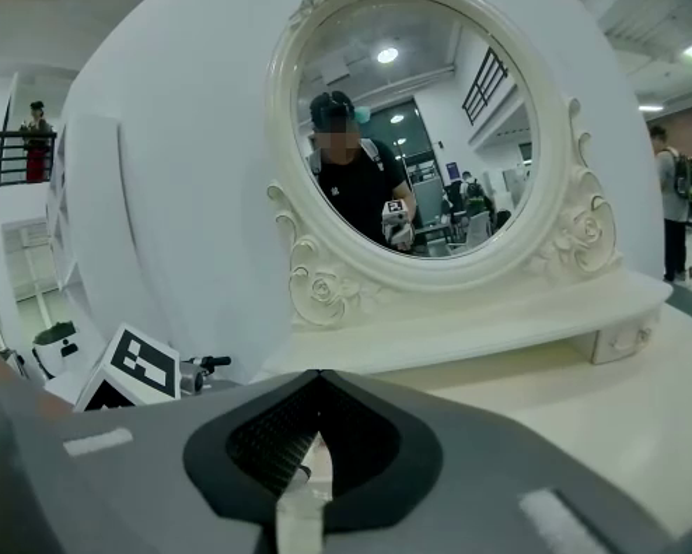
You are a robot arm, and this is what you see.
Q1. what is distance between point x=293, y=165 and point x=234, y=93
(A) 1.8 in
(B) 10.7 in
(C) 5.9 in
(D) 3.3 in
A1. B

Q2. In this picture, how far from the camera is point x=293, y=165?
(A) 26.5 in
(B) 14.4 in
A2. B

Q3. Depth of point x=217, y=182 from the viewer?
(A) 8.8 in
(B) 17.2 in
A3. B

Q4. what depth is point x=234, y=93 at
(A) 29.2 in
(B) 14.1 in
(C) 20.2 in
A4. B

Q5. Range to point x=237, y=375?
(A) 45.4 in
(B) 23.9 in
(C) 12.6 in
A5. B

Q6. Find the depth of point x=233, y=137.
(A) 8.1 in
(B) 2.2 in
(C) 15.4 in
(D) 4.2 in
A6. C

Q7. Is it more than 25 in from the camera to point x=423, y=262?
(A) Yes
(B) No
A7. B

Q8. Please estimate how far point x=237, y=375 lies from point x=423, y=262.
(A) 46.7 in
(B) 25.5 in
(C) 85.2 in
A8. B

